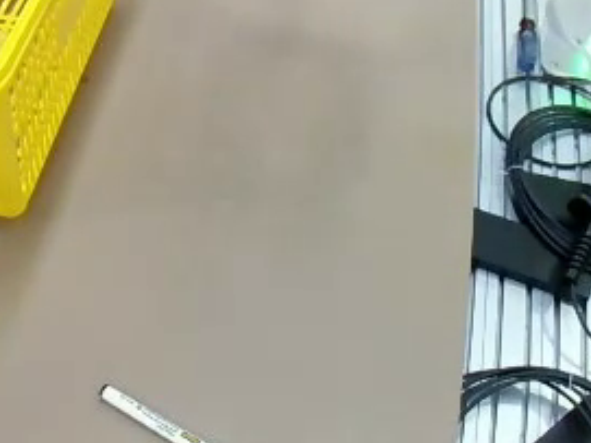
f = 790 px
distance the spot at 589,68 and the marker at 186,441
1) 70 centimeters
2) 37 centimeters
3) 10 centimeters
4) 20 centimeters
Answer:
1
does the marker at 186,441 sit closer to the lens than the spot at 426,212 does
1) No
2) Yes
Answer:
2
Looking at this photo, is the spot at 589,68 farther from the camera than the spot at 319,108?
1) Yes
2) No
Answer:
1
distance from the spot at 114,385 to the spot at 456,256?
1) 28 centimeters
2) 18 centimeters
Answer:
1
